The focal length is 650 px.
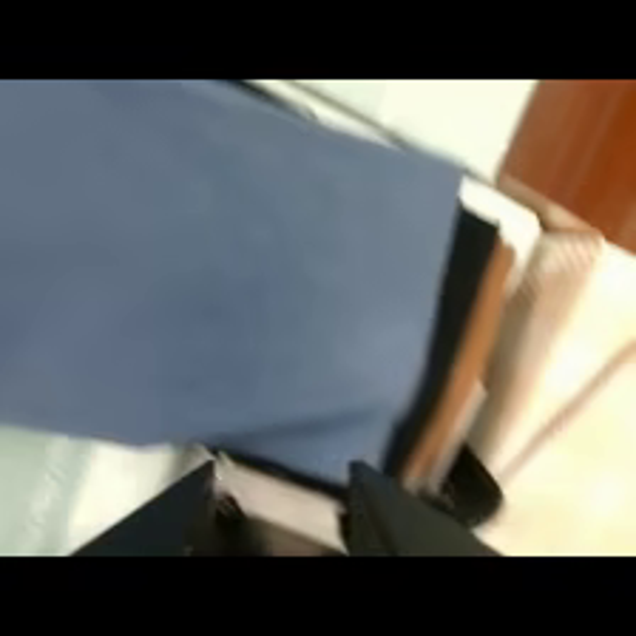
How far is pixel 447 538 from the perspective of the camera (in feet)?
0.46

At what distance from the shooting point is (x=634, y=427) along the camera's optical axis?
486 mm

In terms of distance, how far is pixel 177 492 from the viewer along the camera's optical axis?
166 millimetres

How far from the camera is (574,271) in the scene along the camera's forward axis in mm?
438

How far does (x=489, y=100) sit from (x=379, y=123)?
7.1 cm

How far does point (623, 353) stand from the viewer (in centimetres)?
46.6

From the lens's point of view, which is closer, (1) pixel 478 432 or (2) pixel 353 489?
(2) pixel 353 489

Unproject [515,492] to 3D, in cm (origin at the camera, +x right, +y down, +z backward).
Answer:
(17.7, 10.3, -48.2)

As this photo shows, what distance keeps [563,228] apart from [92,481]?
0.35 meters

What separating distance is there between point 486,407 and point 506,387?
0.02m

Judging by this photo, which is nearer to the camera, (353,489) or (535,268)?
(353,489)

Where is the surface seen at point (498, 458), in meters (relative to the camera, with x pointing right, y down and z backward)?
(0.160, 0.076, -0.470)

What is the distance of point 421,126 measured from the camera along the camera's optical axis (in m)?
0.40

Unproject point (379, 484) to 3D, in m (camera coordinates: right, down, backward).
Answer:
(0.028, 0.035, -0.174)

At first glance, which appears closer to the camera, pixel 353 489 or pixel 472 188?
pixel 353 489

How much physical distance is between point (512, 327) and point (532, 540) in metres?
0.17

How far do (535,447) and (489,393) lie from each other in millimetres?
61

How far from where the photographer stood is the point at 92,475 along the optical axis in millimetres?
424

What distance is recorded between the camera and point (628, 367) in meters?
0.47

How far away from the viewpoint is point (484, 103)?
39.9 cm

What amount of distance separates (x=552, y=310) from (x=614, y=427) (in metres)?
0.11
